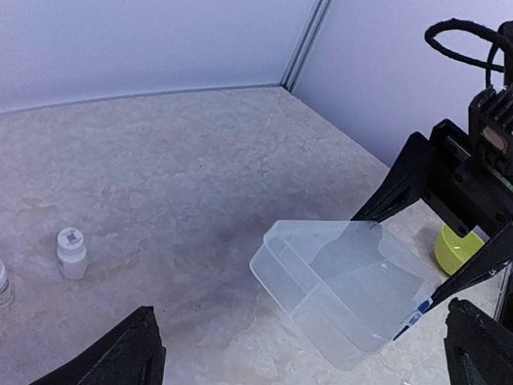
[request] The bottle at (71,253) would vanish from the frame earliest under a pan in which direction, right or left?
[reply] right
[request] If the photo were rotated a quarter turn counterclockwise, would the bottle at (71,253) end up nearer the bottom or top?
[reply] bottom
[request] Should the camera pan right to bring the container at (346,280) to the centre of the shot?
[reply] yes
